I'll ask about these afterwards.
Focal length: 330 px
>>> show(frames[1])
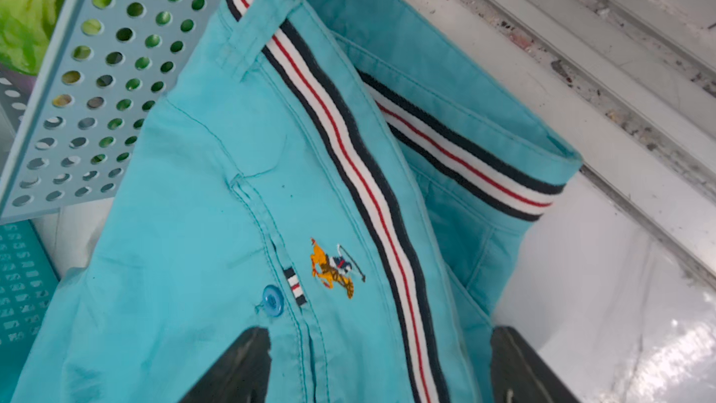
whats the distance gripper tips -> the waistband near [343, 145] 6.3 centimeters
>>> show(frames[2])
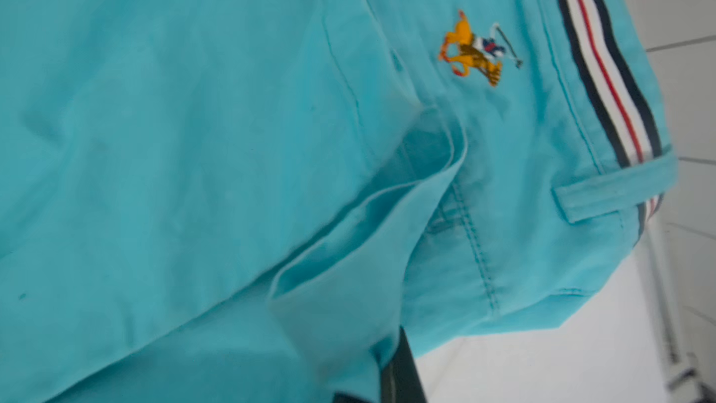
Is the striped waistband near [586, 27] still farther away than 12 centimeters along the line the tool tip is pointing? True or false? False
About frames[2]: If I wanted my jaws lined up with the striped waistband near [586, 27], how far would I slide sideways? Right: 8.2 centimeters
